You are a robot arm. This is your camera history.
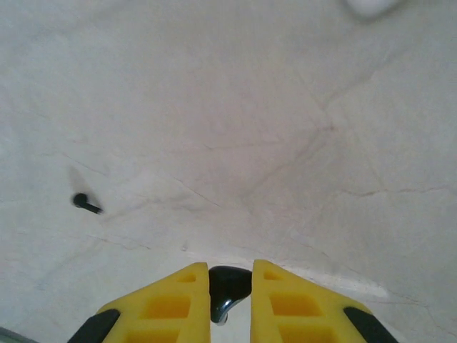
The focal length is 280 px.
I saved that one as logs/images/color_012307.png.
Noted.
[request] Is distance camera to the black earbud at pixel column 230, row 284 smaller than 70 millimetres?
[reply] No.
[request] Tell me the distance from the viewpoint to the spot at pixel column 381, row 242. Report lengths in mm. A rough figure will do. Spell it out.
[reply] Two hundred two millimetres.
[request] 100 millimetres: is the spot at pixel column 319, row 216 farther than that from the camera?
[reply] Yes.
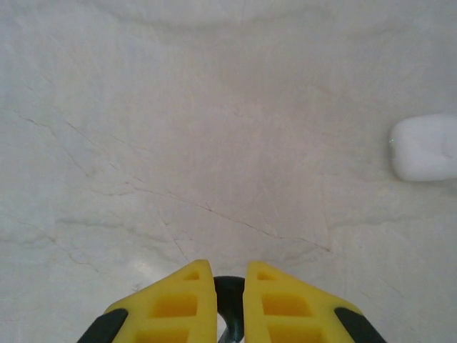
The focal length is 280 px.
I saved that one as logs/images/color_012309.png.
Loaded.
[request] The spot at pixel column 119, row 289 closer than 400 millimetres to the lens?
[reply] Yes.
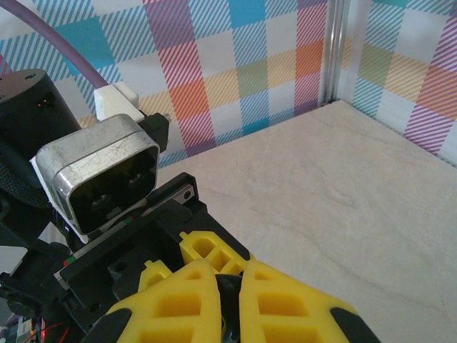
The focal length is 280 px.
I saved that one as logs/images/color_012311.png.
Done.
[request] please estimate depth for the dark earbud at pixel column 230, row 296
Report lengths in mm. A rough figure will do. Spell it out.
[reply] Ninety-one millimetres.
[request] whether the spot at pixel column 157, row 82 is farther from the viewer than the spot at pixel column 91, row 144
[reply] Yes.
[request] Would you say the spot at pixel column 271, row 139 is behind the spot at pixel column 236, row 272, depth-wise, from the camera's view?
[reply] Yes.
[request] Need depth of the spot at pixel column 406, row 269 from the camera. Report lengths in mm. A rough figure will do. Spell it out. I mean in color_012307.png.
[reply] One hundred ninety-nine millimetres.
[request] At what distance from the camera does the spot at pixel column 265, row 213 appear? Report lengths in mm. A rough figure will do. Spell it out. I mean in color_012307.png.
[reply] Two hundred twenty-seven millimetres.
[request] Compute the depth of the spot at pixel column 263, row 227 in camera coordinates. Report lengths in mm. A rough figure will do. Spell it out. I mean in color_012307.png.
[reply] Two hundred twenty-eight millimetres.
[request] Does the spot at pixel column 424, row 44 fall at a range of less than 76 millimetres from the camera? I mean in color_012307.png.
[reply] No.
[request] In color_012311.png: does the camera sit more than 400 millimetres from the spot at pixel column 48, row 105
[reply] No.
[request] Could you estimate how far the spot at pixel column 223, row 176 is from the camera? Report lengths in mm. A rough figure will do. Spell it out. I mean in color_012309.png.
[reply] Two hundred twenty-seven millimetres.
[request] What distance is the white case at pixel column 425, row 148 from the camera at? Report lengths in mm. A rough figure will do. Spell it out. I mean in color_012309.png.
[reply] One hundred eighty-five millimetres.
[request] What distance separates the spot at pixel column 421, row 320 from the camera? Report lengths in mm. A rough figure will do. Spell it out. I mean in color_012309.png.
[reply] Two hundred two millimetres.
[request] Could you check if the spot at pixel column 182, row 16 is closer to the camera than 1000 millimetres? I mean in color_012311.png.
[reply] Yes.
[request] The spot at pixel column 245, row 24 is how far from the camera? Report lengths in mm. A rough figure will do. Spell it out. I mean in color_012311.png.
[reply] Six hundred twenty-eight millimetres.
